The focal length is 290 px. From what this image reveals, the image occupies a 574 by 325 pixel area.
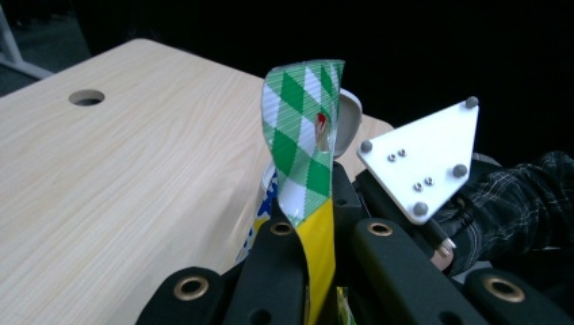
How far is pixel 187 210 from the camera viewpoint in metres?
0.361

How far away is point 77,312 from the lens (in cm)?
25.9

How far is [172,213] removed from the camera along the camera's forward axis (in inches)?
13.90

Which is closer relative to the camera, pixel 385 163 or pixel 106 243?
pixel 385 163

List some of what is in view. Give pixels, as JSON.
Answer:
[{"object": "green-and-white checked top strip", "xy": [302, 150]}]

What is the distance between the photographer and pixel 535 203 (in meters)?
0.317

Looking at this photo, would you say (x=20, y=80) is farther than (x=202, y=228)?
Yes

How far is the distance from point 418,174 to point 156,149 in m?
0.370

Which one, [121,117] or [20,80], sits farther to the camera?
[20,80]

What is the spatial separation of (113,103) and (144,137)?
0.099m

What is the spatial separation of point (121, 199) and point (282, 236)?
13.44 inches

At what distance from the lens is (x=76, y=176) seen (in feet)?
1.180

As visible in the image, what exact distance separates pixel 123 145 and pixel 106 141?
2.5cm

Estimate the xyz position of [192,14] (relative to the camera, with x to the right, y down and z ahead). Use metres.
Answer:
(-0.323, -0.508, 1.001)

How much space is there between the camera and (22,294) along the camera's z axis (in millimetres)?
260

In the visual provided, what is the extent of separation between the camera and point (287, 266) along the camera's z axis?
0.062 metres

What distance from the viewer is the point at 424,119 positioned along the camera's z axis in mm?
177

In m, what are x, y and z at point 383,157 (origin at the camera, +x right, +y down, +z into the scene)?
(0.054, -0.003, 0.166)
